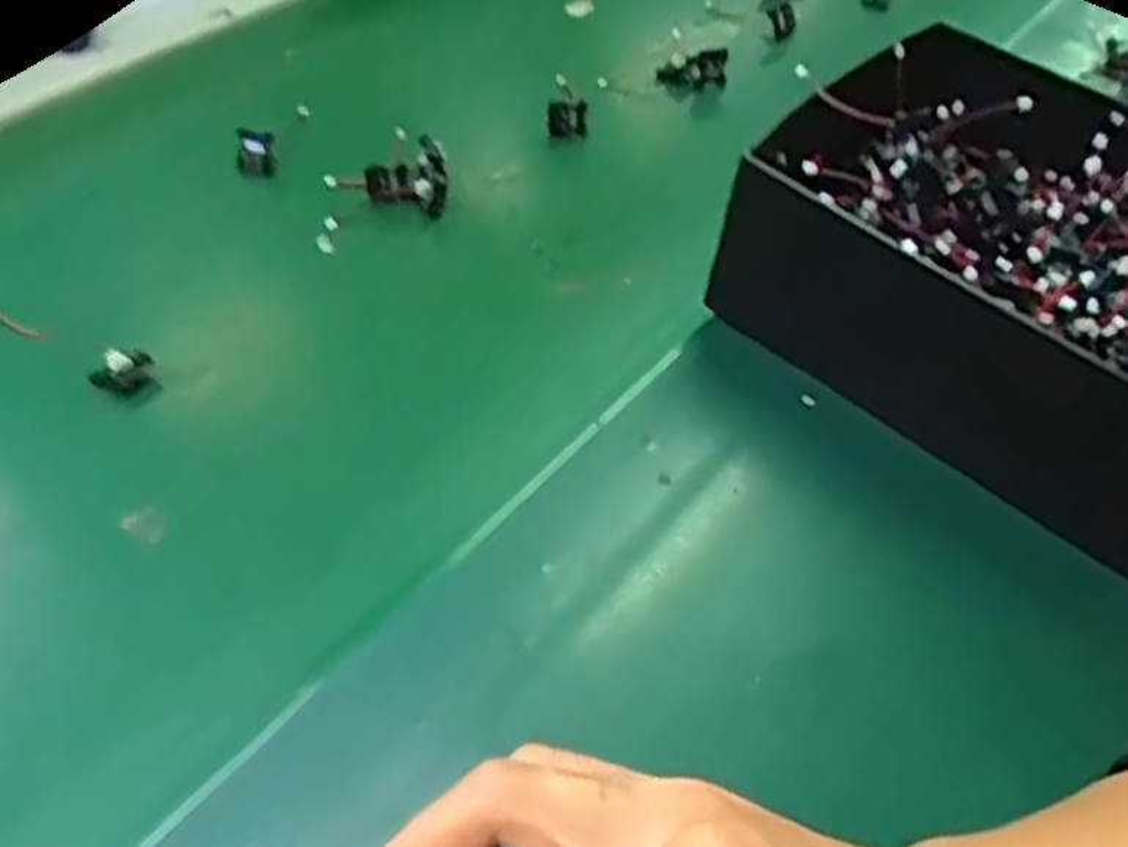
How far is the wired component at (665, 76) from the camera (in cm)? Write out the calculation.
Opposite edges: (598, 85), (726, 66)
Actual size ≈ 8.5 cm
Apparent size = √((726 - 598)² + (85 - 66)²) = 129 px
Focal length ≈ 1010 px
Depth = focal length · actual size / apparent size = 1010 · 8.5 / 129 = 66.6 cm
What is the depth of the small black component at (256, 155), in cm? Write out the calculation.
Opposite edges: (255, 130), (255, 177)
Actual size ≈ 2.6 cm
Apparent size = 177 - 130 = 47 px
Depth = focal length · actual size / apparent size = 1010 · 2.6 / 47 = 55.9 cm
